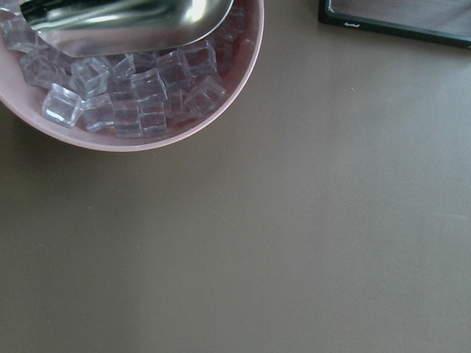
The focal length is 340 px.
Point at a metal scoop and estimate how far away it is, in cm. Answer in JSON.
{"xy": [82, 27], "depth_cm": 23.3}
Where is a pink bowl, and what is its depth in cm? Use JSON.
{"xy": [23, 98], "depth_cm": 23.8}
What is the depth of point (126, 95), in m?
0.268
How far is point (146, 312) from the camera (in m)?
0.318
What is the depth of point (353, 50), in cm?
35.5
